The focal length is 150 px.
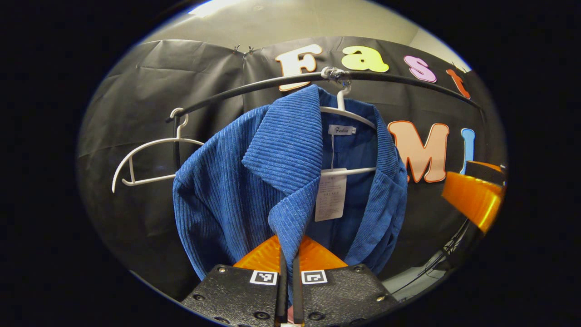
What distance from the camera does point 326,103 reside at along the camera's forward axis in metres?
0.177

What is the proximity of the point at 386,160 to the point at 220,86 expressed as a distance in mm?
787

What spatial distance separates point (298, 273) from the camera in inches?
2.61

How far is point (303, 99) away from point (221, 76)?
2.495 ft

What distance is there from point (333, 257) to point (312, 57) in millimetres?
822

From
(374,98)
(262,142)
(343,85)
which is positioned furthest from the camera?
(374,98)

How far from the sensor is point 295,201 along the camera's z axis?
0.347 ft

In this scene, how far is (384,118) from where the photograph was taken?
0.459 m

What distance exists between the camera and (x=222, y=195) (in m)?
0.120

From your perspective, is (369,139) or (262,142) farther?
(369,139)

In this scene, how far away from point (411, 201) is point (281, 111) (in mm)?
682

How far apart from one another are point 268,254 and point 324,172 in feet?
0.447

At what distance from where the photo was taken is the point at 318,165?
112 millimetres

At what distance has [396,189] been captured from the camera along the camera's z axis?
0.621 feet

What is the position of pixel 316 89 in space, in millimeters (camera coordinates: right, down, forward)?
(29, -94, 136)

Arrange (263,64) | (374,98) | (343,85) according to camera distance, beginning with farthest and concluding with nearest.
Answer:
(263,64)
(374,98)
(343,85)

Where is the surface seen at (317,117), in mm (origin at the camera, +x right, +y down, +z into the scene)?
(25, -49, 122)

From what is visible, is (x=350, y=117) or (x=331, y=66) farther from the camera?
(x=331, y=66)

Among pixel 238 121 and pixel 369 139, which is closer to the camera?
pixel 238 121

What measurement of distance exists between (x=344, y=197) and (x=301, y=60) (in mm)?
747

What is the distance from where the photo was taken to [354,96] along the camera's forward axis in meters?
0.498

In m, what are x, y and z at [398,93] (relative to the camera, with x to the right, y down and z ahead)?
(0.462, -0.351, 0.411)

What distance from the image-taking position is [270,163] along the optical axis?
11.1cm
